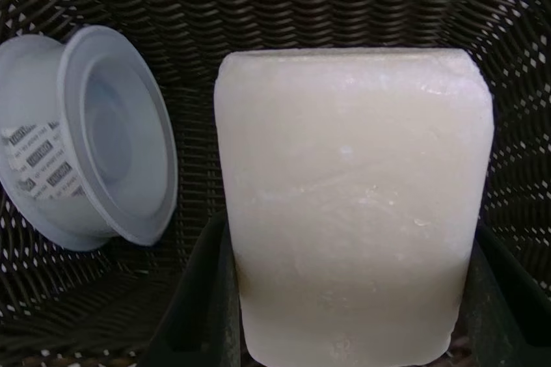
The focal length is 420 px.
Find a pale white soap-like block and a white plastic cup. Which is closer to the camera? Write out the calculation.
Pale white soap-like block: pixel (352, 196), depth ≈ 10.3 cm
White plastic cup: pixel (75, 140), depth ≈ 17.0 cm
Comparison: 10.3 < 17.0
Closer: pale white soap-like block
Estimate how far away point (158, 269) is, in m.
0.266
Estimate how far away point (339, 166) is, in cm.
10.0
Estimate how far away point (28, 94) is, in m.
0.173
